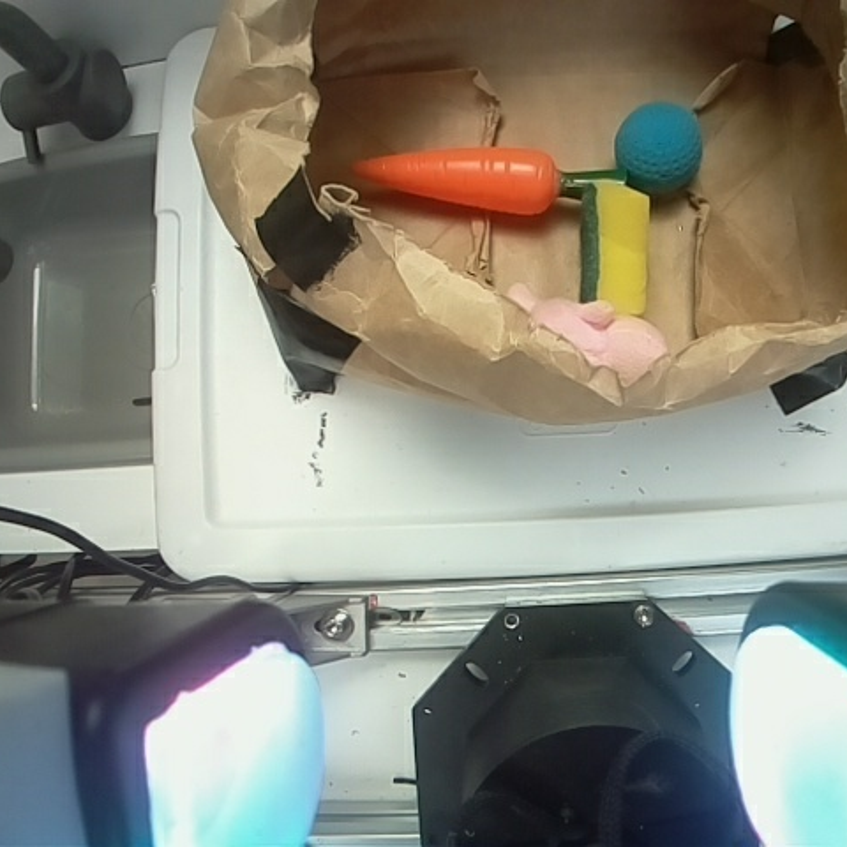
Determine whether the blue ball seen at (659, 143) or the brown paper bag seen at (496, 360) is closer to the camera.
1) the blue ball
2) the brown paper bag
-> 2
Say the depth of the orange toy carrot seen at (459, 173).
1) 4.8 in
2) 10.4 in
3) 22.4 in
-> 2
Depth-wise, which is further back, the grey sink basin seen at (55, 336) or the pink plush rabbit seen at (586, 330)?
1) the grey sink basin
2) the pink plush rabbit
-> 1
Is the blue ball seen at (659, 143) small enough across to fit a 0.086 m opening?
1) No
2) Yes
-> 2
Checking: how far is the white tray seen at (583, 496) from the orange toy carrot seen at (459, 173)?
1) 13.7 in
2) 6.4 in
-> 2
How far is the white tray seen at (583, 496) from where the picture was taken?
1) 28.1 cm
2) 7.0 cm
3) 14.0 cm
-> 1
